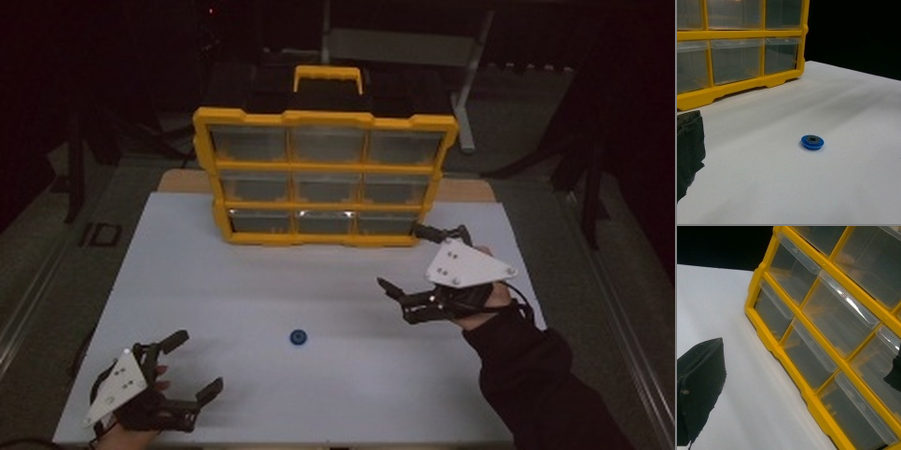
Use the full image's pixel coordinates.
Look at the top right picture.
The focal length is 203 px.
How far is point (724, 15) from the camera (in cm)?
33.4
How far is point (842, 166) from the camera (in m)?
0.229
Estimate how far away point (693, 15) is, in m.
0.299
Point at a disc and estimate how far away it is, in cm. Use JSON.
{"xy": [812, 141], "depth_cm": 26.0}
